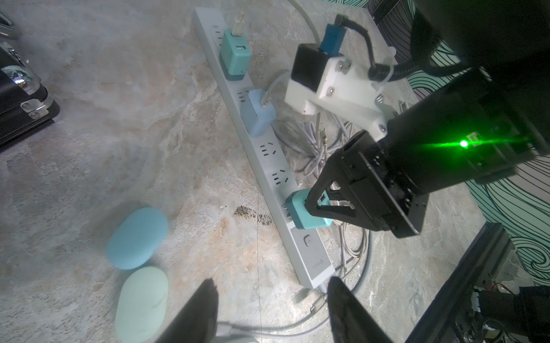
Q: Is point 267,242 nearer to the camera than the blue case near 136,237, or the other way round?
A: The blue case near 136,237
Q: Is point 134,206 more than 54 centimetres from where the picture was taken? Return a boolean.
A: False
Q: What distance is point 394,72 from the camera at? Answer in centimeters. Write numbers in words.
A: Fourteen centimetres
